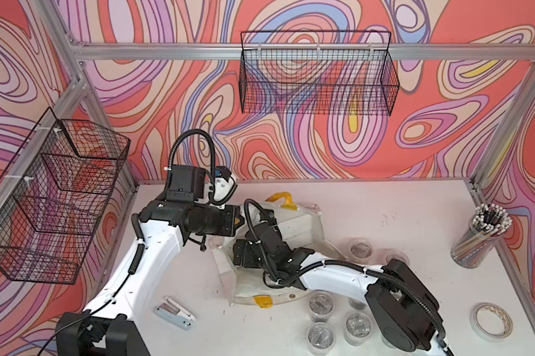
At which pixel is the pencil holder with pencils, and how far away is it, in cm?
(488, 220), 92.5 cm
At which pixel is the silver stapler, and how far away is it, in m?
(172, 312), 0.905 m
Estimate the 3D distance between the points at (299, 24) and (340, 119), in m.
0.30
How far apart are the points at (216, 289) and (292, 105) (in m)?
0.56
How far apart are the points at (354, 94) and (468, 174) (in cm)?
53.9
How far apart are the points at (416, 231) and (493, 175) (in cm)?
34.7
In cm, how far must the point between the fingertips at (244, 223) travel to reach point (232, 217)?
10.9
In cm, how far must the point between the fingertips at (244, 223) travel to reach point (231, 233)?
11.1
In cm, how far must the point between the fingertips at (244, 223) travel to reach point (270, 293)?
17.6
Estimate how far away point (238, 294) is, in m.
0.83
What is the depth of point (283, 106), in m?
1.05
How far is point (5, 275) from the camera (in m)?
0.68
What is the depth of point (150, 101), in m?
1.03
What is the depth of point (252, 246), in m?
0.78
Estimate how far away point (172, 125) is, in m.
1.09
